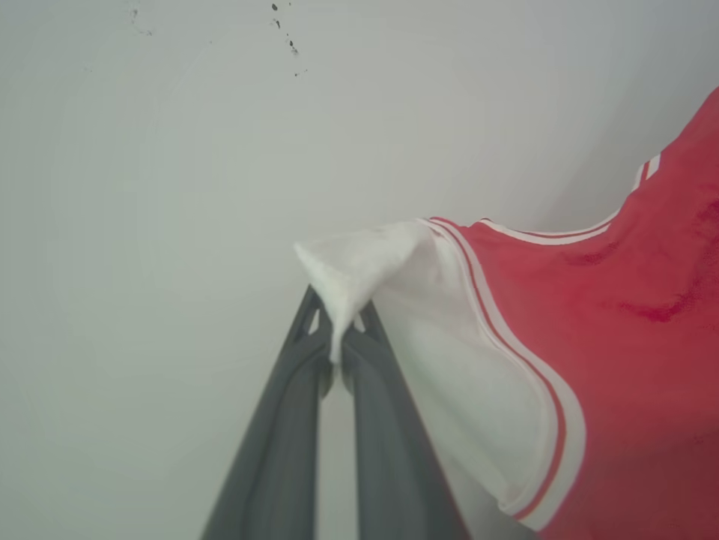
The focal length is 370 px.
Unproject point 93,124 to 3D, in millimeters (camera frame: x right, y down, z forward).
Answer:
(-218, -119, 286)

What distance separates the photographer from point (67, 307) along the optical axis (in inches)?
11.81

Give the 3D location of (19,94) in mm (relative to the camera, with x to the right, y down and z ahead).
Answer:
(-265, -136, 265)

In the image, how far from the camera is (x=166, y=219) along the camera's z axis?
12.52 inches

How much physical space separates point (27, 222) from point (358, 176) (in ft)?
0.939

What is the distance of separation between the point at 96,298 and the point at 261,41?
0.266m

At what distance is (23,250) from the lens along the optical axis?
0.281 meters

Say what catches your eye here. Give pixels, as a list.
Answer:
- garment [663,314]

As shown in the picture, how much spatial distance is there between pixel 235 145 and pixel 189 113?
0.045 meters

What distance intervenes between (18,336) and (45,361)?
0.096 feet

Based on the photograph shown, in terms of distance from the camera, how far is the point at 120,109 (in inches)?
11.46

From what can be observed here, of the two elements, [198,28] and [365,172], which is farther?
[365,172]

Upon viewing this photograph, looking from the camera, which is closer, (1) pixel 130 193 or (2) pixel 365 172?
(1) pixel 130 193

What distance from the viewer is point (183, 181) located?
31.8 centimetres

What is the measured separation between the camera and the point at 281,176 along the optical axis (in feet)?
1.145

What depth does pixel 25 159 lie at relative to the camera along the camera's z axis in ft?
0.898

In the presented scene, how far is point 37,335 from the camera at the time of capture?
0.293 meters
